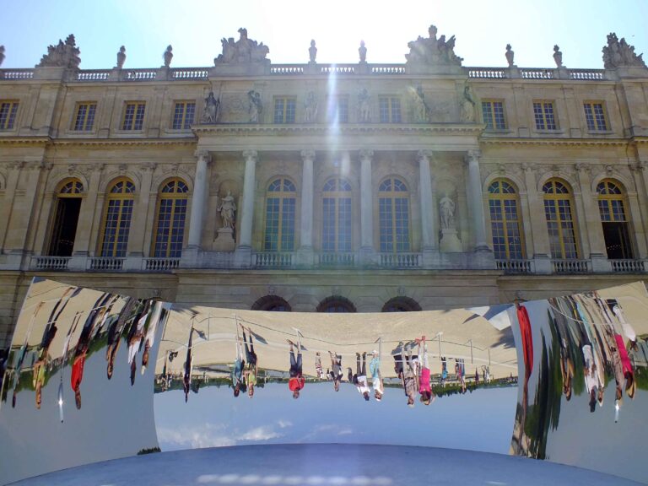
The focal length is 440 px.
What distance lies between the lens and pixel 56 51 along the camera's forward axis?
30.0 meters

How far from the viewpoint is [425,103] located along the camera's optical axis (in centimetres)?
2620

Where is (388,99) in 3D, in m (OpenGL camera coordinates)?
(3.99, 8.84, -27.28)

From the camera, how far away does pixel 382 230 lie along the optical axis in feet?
83.0

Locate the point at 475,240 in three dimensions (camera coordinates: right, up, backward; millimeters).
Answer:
(8376, 163, -24406)

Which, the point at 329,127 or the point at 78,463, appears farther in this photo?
the point at 329,127

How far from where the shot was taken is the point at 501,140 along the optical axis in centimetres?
2630

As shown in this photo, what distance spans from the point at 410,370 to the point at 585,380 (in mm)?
3616

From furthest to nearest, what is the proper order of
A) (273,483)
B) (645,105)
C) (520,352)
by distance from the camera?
(645,105), (520,352), (273,483)

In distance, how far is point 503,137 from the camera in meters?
26.7

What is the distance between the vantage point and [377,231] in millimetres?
25062

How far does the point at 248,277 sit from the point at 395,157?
10970 mm

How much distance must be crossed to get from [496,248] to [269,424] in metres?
19.2

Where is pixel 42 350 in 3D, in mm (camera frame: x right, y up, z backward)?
(-5320, -2034, -8344)

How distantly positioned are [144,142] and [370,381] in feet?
74.3

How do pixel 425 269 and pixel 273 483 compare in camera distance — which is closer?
pixel 273 483

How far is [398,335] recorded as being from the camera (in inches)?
424

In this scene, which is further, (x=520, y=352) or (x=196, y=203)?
(x=196, y=203)

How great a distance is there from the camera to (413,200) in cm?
2553

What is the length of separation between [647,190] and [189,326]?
27039mm

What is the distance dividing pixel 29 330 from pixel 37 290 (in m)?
0.75

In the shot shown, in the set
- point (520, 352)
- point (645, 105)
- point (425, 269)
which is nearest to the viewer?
point (520, 352)

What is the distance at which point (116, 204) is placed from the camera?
26.9 metres
